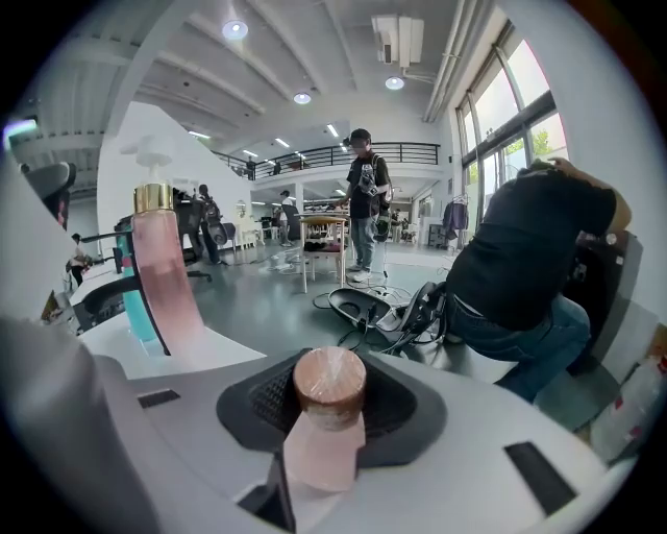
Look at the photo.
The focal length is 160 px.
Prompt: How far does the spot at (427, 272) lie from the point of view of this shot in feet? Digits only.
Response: 7.3

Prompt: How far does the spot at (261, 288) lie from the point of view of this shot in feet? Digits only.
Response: 5.4

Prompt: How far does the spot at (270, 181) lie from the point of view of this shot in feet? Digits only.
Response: 20.4

